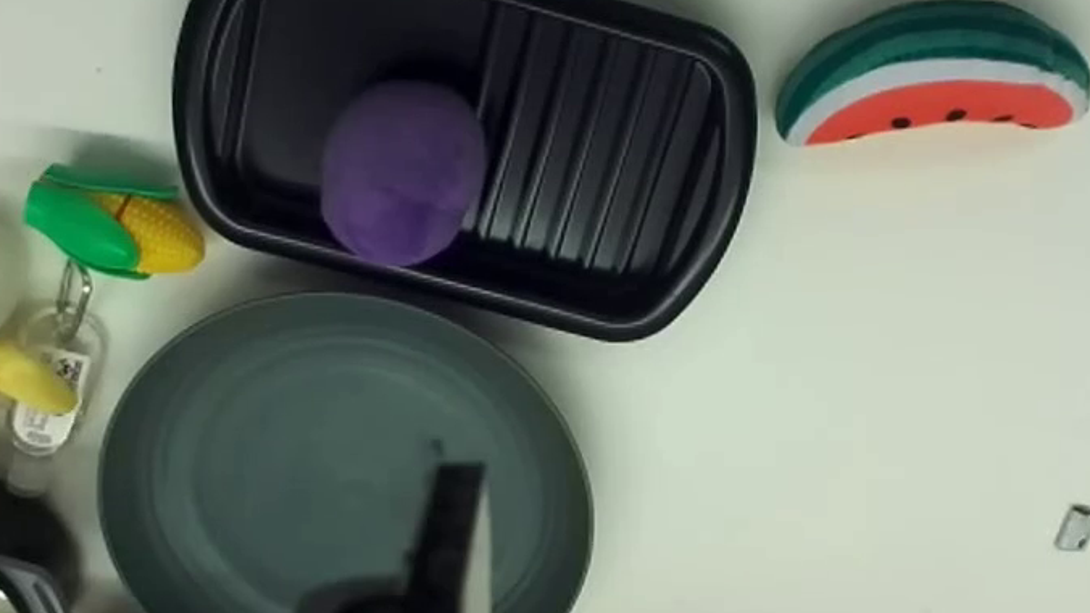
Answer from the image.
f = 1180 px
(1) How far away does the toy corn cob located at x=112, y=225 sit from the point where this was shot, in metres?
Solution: 0.535 metres
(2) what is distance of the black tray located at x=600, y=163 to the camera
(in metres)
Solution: 0.546 metres
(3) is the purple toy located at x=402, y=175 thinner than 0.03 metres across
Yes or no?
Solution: No
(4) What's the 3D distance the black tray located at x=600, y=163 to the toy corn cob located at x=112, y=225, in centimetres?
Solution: 22.3 centimetres
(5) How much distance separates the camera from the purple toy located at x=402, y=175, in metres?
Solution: 0.499 metres
